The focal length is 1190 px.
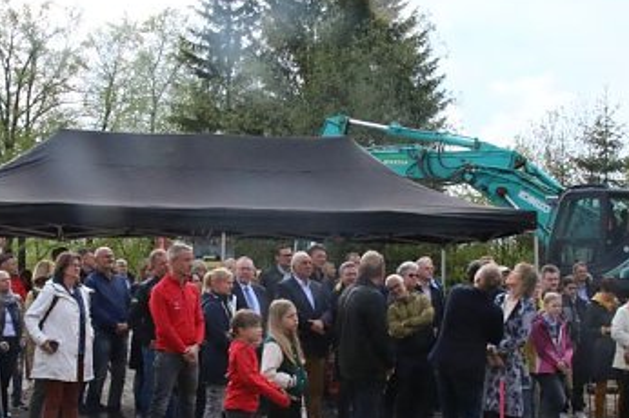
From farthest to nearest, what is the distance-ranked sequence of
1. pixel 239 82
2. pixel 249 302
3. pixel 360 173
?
pixel 239 82, pixel 360 173, pixel 249 302

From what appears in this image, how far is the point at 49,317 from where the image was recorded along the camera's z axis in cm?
1007

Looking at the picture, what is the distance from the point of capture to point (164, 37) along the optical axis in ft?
161

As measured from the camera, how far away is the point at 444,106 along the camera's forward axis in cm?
3834

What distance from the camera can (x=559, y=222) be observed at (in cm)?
1988

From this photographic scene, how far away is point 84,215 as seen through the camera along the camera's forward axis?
12.8 m

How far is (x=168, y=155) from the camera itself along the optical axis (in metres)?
14.4

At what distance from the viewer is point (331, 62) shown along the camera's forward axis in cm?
3659

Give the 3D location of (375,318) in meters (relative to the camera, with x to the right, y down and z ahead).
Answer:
(0.49, 0.89, 9.64)

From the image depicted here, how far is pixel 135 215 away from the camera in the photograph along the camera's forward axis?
13129 millimetres

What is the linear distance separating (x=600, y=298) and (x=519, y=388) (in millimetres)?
3191

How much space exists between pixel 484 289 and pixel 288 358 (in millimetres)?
1914

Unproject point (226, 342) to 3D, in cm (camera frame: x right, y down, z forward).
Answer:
(-78, 119, 1052)

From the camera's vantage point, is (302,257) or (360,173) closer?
(302,257)

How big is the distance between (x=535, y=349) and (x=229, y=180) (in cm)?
426

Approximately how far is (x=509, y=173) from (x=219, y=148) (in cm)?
745

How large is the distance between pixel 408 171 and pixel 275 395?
40.3 ft

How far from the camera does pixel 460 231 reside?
1369 centimetres

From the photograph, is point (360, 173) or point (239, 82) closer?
point (360, 173)

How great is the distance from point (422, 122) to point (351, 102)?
2.55 meters

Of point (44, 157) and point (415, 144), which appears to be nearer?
point (44, 157)

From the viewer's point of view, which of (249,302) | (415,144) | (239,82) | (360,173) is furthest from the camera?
(239,82)

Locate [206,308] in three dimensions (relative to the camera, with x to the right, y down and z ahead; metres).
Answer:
(-0.97, 0.88, 10.58)
